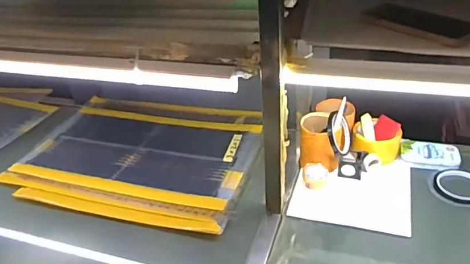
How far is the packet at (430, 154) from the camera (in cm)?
83.5
